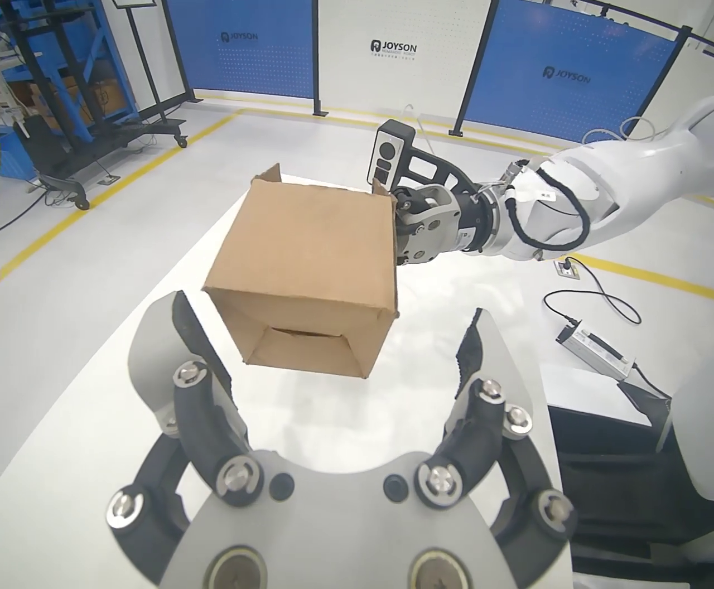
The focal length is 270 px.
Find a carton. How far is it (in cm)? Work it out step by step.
Pixel: (307, 262)
Endpoints: (212, 265), (396, 288)
Size in pixels = √((396 − 212)² + (288 − 265)²) = 185 px
Physical size ≈ 7.9 cm
Depth = focal length × physical size / size in pixels = 270 × 7.9 / 185 = 11.5 cm
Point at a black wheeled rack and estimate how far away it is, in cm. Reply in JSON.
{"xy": [82, 85], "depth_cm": 167.9}
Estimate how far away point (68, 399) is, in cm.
29.1
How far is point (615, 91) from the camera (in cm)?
197.3
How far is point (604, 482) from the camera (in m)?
0.517
